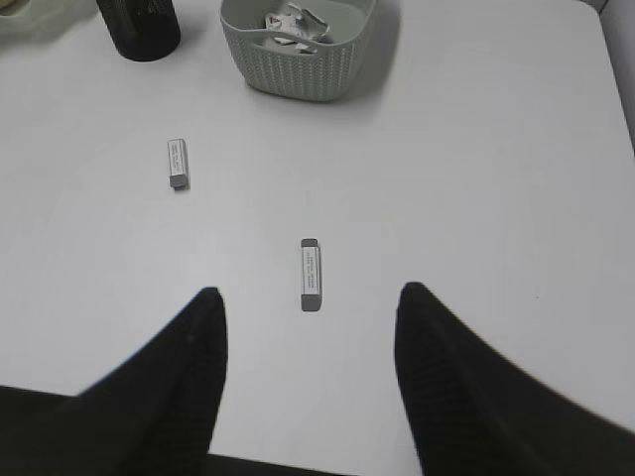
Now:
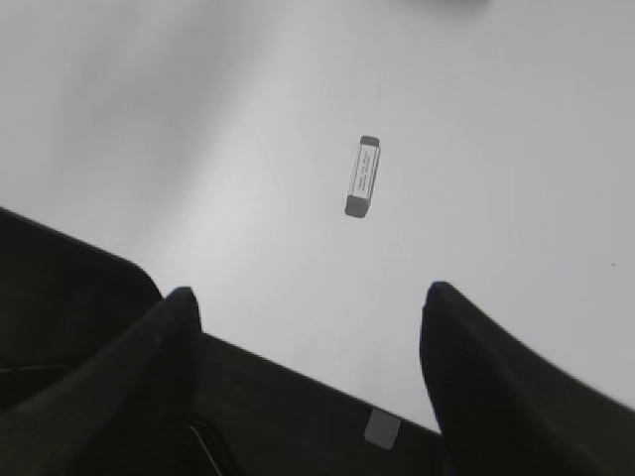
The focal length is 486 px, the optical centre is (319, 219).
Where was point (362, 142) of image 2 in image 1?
[303, 245]
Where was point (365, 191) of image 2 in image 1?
[315, 288]
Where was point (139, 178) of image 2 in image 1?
[117, 326]
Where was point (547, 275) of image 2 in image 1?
[483, 321]
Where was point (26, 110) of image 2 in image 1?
[6, 291]
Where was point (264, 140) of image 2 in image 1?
[219, 264]
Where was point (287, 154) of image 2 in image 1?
[241, 271]
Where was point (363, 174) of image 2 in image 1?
[310, 272]
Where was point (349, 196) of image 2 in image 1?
[303, 295]
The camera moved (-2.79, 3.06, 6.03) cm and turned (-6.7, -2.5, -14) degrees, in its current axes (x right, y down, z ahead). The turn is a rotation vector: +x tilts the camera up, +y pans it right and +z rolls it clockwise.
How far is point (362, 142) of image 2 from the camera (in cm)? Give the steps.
Match in image 1: (303, 245)
Lens distortion: small
Without the rotation = (303, 245) rotated by (6.7, 2.5, 14) degrees = (325, 187)
Disparity in y = 187 − 142 = 45 px
Pixels from centre = 187 − 219 = -32 px
Depth = (focal length × move down − pixels from centre × move ahead) ÷ disparity = (486 × 3.06 − (-32) × 6.03) ÷ 45 = (1487.16 − (-192.96)) ÷ 45 = 1680.12 ÷ 45 = 37.3 cm
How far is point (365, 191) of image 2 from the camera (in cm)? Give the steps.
Match in image 1: (315, 288)
Lens distortion: small
Without the rotation = (315, 288) rotated by (6.7, 2.5, 14) degrees = (326, 231)
Disparity in y = 231 − 191 = 40 px
Pixels from centre = 231 − 219 = 12 px
Depth = (focal length × move down − pixels from centre × move ahead) ÷ disparity = (486 × 3.06 − 12 × 6.03) ÷ 40 = (1487.16 − 72.36) ÷ 40 = 1414.8 ÷ 40 = 35.4 cm
